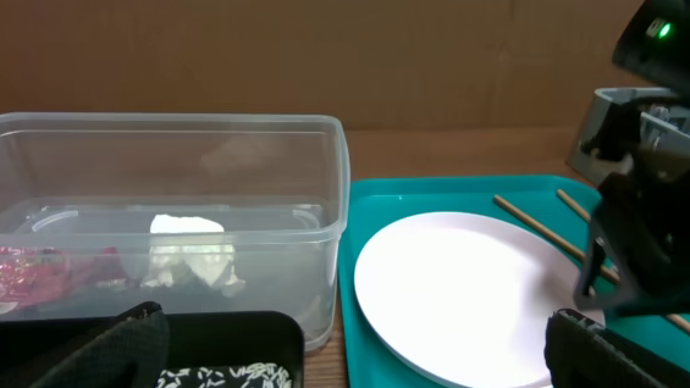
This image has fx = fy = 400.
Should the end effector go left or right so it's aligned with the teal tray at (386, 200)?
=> Right.
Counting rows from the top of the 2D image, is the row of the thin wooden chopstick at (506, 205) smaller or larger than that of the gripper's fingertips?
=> Smaller.
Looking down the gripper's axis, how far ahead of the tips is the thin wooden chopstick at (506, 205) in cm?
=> 30.5 centimeters.
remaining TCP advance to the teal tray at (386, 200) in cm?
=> 31.7 centimeters.
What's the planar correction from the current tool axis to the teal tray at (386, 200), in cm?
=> Right: 3.0 centimeters and down: 13.8 centimeters.
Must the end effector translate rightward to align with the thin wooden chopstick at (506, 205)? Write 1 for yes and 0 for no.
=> 1
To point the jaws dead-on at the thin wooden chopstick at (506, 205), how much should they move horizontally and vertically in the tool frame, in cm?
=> Right: 15.9 centimeters and down: 13.8 centimeters.
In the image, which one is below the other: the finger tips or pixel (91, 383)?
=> Pixel (91, 383).
